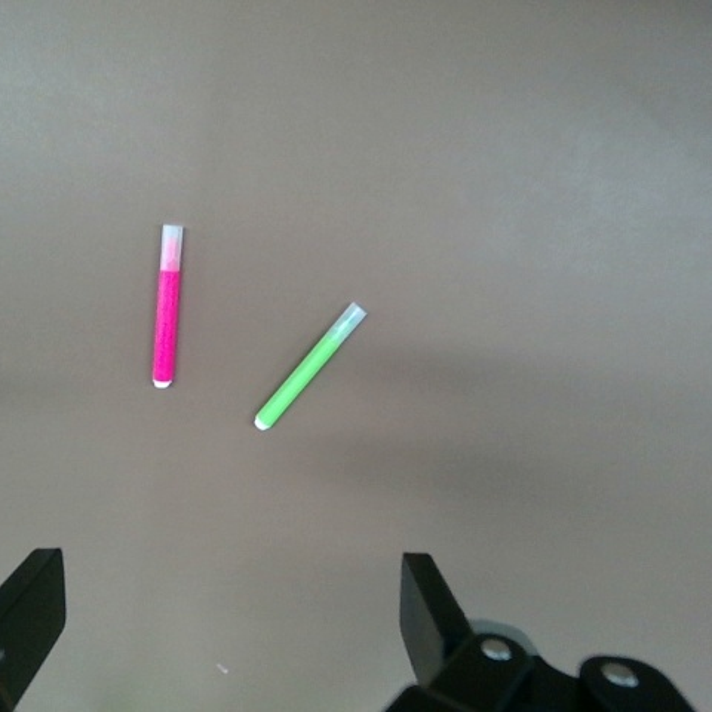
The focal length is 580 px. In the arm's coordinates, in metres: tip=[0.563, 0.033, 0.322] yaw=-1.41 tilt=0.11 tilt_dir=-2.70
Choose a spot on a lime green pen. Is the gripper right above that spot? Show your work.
Lime green pen: at (310, 367)
Spot straight below the gripper: (247, 343)
Offset right in the picture: about 0.053 m
Offset up in the picture: about -0.020 m
Picture right, in the arm's axes = (cos(yaw), sin(yaw)) = (cos(-1.41), sin(-1.41)) = (0.160, -0.987)
Picture up, in the arm's axes = (-sin(yaw), cos(yaw)) = (0.987, 0.160)
Move = offset right * picture right + offset up * picture up = 0.053 * (0.160, -0.987) + (-0.020) * (0.987, 0.160) = (-0.011, -0.056) m
Target = tip + move = (0.563, 0.033) + (-0.011, -0.056) = (0.552, -0.023) m
Distance to move = sqrt((-0.011)^2 + (-0.056)^2) = 0.057 m
Lined up (within 0.02 m)? 0.057 >= 0.02, so no
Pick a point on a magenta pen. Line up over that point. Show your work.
Magenta pen: at (168, 307)
Spot straight below the gripper: (247, 343)
Offset right in the picture: about -0.063 m
Offset up in the picture: about 0.032 m
Picture right, in the arm's axes = (cos(yaw), sin(yaw)) = (cos(-1.41), sin(-1.41)) = (0.160, -0.987)
Picture up, in the arm's axes = (-sin(yaw), cos(yaw)) = (0.987, 0.160)
Move = offset right * picture right + offset up * picture up = -0.063 * (0.160, -0.987) + 0.032 * (0.987, 0.160) = (0.022, 0.067) m
Target = tip + move = (0.563, 0.033) + (0.022, 0.067) = (0.585, 0.100) m
Distance to move = sqrt(0.022^2 + 0.067^2) = 0.071 m
Lined up already (within 0.02 m)? 0.071 >= 0.02, so no
